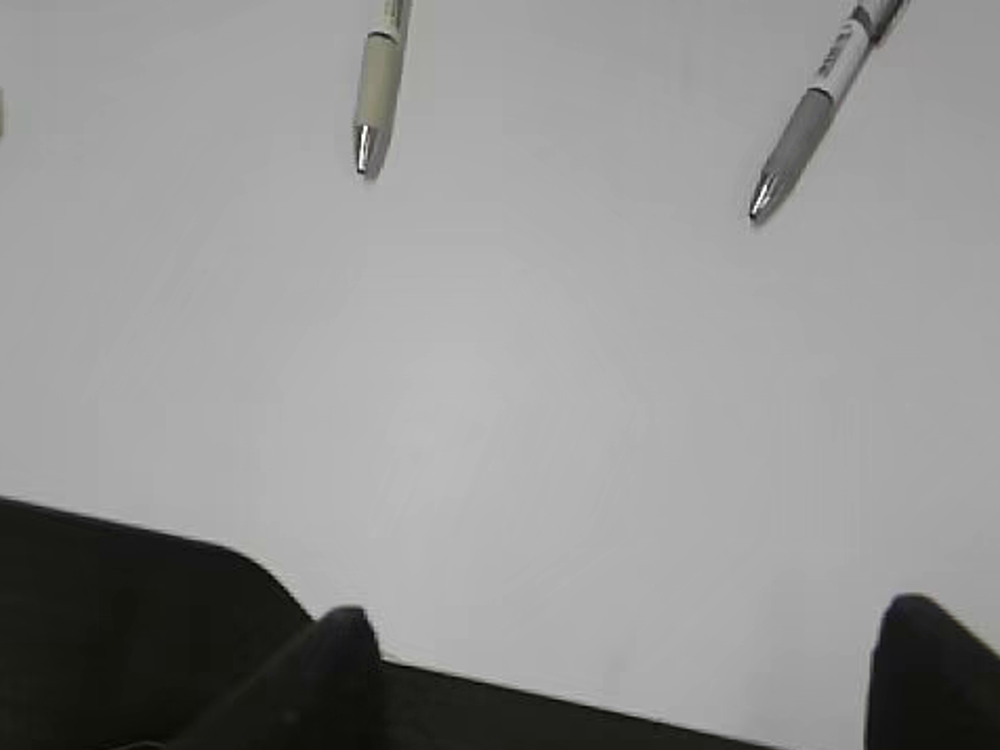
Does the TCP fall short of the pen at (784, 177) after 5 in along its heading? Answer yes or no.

Yes

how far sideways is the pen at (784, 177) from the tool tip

Right: 0.060 m

